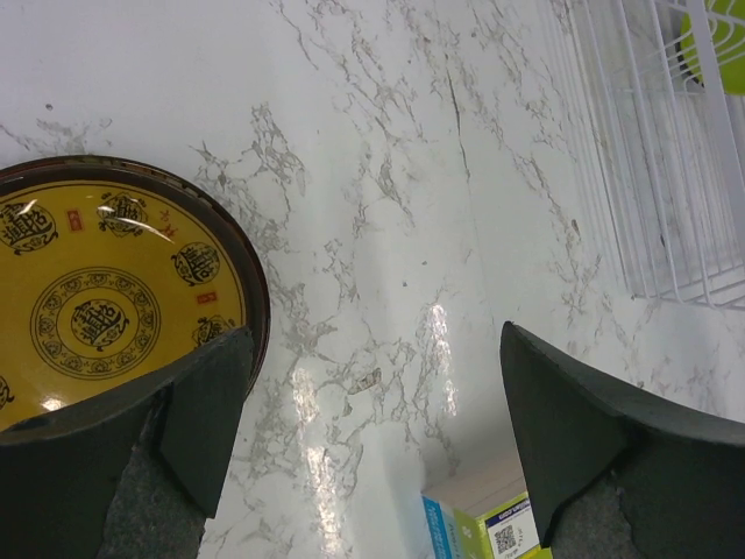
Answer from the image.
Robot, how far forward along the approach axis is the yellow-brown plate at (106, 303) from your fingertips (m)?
0.054 meters
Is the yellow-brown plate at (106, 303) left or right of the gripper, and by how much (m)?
0.133 meters to the left
